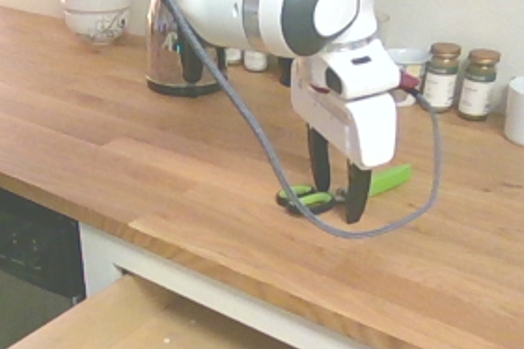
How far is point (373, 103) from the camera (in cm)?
73.3
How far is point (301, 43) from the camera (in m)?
0.67
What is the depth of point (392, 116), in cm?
73.8
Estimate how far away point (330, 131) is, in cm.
81.5
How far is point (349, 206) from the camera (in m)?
0.84
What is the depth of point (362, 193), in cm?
82.9
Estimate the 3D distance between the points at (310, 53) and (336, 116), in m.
0.13
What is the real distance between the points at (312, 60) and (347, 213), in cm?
19.0
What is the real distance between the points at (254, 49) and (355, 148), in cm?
15.6
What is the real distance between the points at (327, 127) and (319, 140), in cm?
6.6
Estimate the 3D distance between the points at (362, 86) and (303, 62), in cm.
8.5
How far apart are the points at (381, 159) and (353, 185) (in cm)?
6.6
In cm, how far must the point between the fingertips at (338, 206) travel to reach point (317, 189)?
4.2
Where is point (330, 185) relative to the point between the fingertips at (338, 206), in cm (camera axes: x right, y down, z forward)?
-0.3, -2.9, 3.0
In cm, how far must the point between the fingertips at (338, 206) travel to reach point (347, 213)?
4.9
